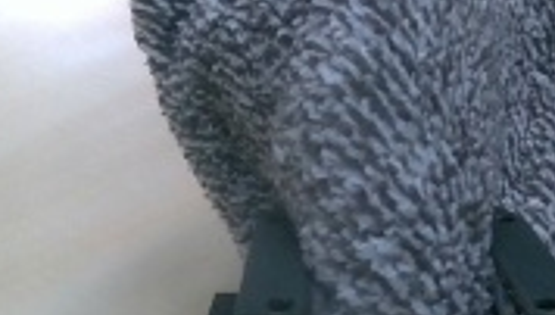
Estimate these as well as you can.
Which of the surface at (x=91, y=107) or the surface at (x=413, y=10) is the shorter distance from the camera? surface at (x=413, y=10)
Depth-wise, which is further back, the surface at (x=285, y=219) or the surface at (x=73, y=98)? surface at (x=73, y=98)
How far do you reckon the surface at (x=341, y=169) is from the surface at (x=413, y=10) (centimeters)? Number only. 2.4
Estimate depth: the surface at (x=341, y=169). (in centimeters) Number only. 8.2
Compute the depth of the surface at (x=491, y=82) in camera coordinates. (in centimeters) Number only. 9.6
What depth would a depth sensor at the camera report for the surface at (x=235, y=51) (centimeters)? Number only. 9.7
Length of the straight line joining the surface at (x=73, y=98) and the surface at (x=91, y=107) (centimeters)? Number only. 0.7
